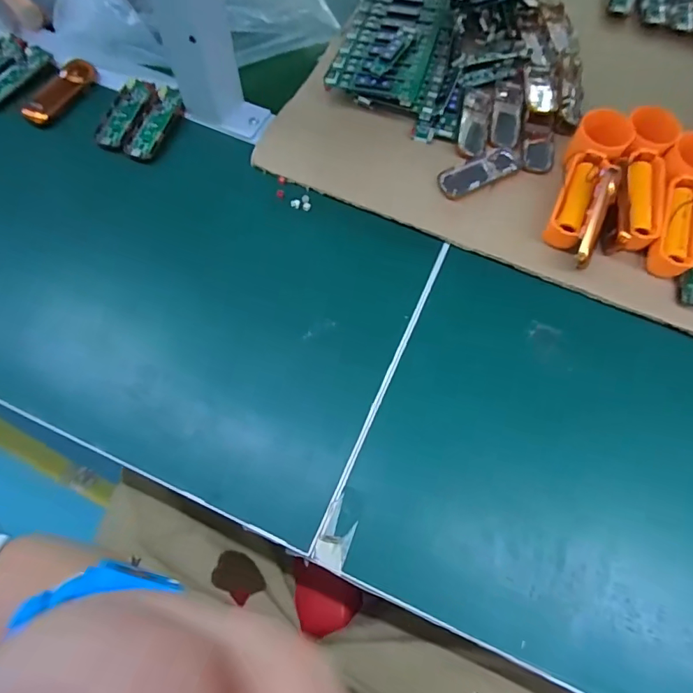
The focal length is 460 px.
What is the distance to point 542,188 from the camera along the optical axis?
41.5 centimetres

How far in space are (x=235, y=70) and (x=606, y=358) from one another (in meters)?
0.403

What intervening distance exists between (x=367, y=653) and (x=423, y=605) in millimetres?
158

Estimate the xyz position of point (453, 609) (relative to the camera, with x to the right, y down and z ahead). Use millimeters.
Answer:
(70, 172, 301)

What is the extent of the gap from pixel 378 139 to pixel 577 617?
0.409 m

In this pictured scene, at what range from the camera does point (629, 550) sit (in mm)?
318

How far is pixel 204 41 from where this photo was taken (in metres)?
0.378

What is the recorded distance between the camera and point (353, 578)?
0.990ft

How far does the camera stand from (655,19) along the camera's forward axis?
50.7 cm

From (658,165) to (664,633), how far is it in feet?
1.181

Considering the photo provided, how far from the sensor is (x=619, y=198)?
37.9 centimetres

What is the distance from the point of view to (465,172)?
417 mm

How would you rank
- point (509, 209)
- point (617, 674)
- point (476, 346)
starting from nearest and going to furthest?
1. point (617, 674)
2. point (476, 346)
3. point (509, 209)

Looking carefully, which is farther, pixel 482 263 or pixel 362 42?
pixel 362 42

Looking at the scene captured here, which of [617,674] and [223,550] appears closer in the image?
[617,674]

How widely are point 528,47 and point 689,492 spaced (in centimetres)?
44.2

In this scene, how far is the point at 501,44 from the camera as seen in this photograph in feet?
1.577

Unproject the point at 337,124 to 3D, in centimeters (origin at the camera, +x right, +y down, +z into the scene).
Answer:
(-0.9, -21.0, 43.6)

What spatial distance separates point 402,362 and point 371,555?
0.140 m

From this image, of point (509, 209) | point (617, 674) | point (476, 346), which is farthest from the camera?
point (509, 209)

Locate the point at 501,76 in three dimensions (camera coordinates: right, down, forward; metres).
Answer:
(0.156, -0.271, 0.462)

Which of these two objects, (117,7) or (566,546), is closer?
(566,546)

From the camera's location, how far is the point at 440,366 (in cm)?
36.4
